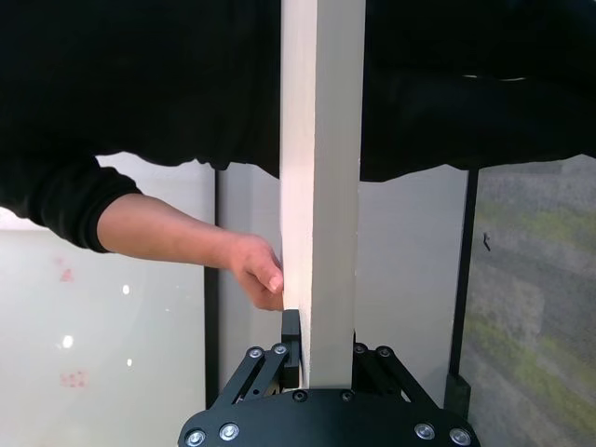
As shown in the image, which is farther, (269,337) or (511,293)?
(269,337)

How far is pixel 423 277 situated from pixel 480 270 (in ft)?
0.698

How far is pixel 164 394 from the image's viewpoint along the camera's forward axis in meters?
1.462

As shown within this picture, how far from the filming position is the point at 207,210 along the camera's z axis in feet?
4.404

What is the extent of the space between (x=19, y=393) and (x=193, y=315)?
74.5 centimetres

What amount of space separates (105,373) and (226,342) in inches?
19.41

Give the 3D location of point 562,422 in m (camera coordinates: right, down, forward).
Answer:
(0.729, 0.530, 0.985)

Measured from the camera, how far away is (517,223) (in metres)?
1.177

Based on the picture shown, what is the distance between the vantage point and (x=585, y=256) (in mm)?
921

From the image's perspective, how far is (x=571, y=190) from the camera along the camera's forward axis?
3.177 ft

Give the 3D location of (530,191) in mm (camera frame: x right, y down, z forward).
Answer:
(733, -111, 1122)

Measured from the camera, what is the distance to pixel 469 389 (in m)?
1.437

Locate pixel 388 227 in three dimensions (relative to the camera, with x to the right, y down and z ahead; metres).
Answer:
(0.371, 0.002, 1.428)

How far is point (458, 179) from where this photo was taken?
1424mm

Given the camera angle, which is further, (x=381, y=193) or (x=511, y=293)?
(x=381, y=193)

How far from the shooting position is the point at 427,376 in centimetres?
153.8

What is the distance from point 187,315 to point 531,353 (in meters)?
1.181

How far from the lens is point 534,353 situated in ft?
3.581

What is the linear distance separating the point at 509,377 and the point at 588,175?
693mm

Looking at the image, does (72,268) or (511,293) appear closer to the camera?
(511,293)

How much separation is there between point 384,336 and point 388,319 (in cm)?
7.3
